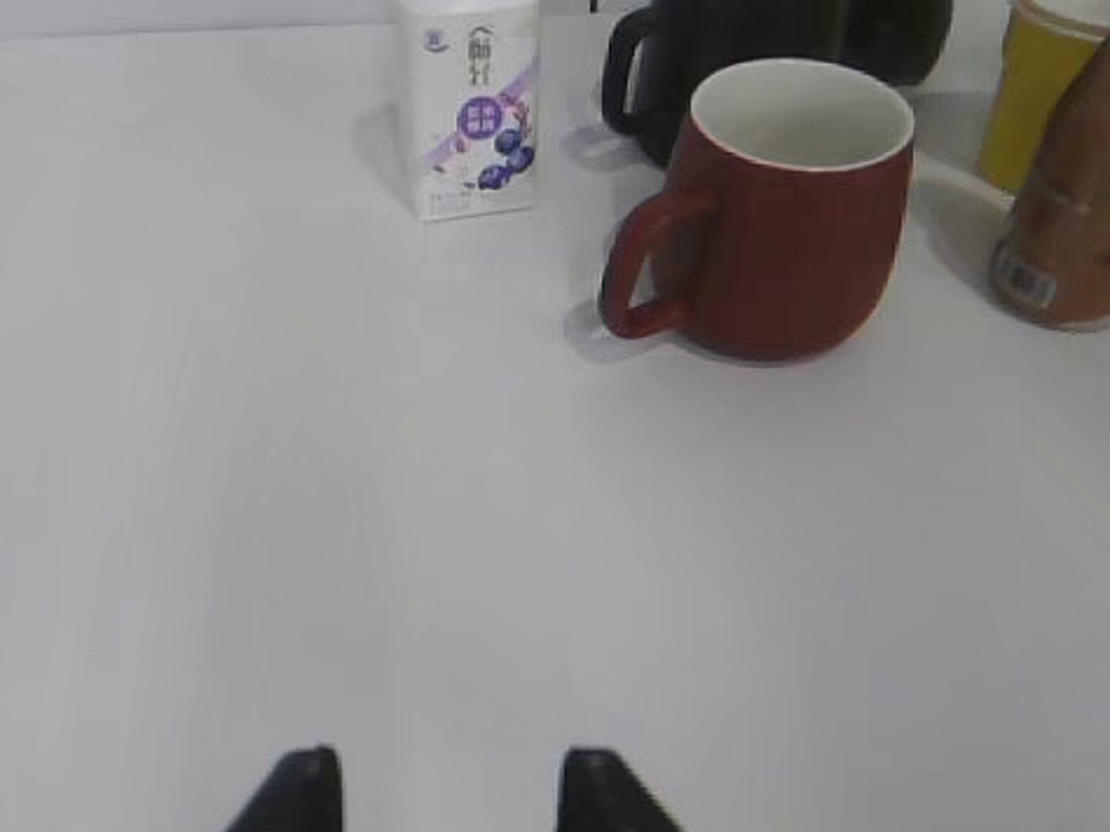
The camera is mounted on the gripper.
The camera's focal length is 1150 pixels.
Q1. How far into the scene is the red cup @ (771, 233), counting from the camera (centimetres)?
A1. The camera is 40.0 cm from the red cup @ (771, 233).

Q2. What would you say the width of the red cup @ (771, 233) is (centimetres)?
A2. Something like 8.5 cm.

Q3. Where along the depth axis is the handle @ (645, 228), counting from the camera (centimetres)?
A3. That's 40.7 cm.

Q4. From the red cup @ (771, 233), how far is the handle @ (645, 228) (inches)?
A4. Best guess: 1.7 in.

